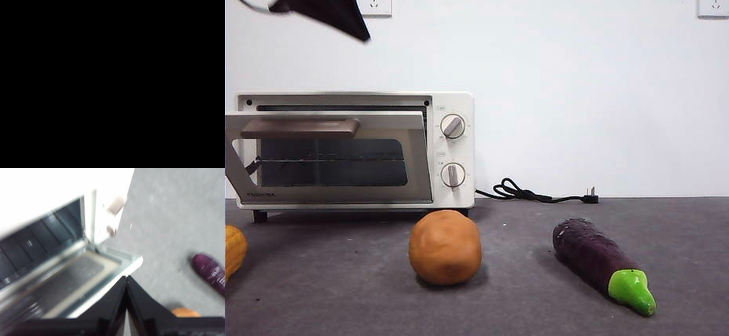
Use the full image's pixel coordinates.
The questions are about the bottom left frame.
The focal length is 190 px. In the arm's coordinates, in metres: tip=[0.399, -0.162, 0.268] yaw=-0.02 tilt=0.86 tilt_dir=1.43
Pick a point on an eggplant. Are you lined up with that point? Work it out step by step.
Eggplant: pixel (221, 282)
Spot straight below the gripper: (108, 325)
Offset right in the image ≈ 0.232 m
Offset up in the image ≈ 0.083 m
Image right, in the arm's axes = (cos(yaw), sin(yaw)) = (cos(-0.02), sin(-0.02)) = (1.000, -0.020)
Image up, in the arm's axes = (-sin(yaw), cos(yaw)) = (0.020, 1.000)
Move = offset right × image right + offset up × image up = 0.232 × (1.000, -0.020) + 0.083 × (0.020, 1.000) = (0.234, 0.078) m
Goal = tip + move = (0.399, -0.162) + (0.234, 0.078) = (0.633, -0.084) m
Distance to move = √(0.234² + 0.078²) = 0.247 m
Lined up (within 0.02 m)? 0.247 ≥ 0.02, so no
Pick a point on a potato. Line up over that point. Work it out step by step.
Potato: pixel (185, 312)
Spot straight below the gripper: (108, 325)
Offset right in the image ≈ 0.137 m
Offset up in the image ≈ 0.019 m
Image right, in the arm's axes = (cos(yaw), sin(yaw)) = (cos(-0.02), sin(-0.02)) = (1.000, -0.020)
Image up, in the arm's axes = (-sin(yaw), cos(yaw)) = (0.020, 1.000)
Move = offset right × image right + offset up × image up = 0.137 × (1.000, -0.020) + 0.019 × (0.020, 1.000) = (0.137, 0.016) m
Goal = tip + move = (0.399, -0.162) + (0.137, 0.016) = (0.536, -0.146) m
Distance to move = √(0.137² + 0.016²) = 0.138 m
Lined up to begin with (within 0.02 m)? 0.138 ≥ 0.02, so no
